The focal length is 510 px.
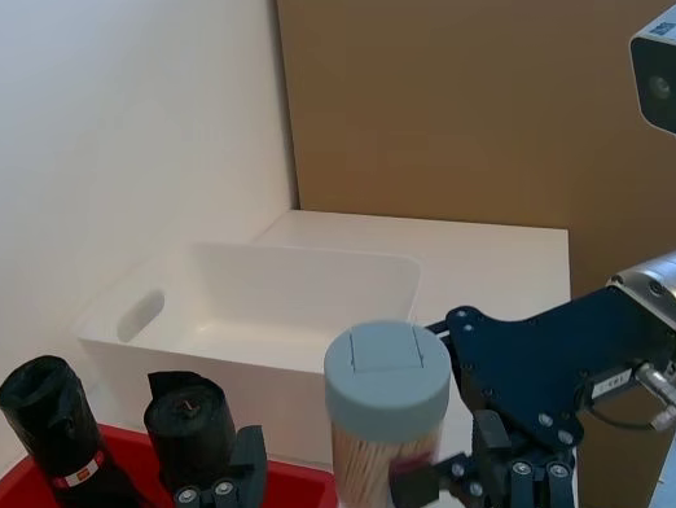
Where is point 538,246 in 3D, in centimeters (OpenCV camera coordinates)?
(31.0, -1.1, 78.4)

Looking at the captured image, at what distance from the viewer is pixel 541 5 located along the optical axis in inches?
28.12

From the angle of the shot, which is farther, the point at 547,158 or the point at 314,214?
the point at 314,214

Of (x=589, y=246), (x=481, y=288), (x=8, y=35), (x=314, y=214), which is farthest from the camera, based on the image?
(x=314, y=214)

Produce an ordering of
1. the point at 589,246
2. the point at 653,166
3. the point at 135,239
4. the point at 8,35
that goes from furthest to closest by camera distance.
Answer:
the point at 589,246, the point at 653,166, the point at 135,239, the point at 8,35

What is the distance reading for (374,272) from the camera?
547mm

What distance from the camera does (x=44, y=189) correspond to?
19.19 inches

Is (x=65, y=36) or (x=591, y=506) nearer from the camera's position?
(x=65, y=36)

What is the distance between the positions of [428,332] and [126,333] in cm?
41.3

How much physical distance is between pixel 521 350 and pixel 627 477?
39.89 inches

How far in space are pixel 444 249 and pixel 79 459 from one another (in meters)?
0.587

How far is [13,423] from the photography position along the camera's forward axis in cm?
31.3

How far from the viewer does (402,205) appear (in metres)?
0.908

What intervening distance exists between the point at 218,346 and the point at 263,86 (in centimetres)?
46.0

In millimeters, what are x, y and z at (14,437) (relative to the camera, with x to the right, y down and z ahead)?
(-303, 172, 477)

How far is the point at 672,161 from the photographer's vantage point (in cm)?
73.9

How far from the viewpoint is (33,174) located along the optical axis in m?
0.475

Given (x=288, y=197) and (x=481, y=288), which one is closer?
(x=481, y=288)

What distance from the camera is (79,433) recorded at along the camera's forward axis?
0.331 metres

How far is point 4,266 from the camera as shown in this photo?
17.89 inches

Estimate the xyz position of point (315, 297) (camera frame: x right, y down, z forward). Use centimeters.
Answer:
(-2.5, 5.0, 58.4)

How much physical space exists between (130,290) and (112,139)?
16.6 centimetres

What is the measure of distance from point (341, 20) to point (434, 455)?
758 millimetres
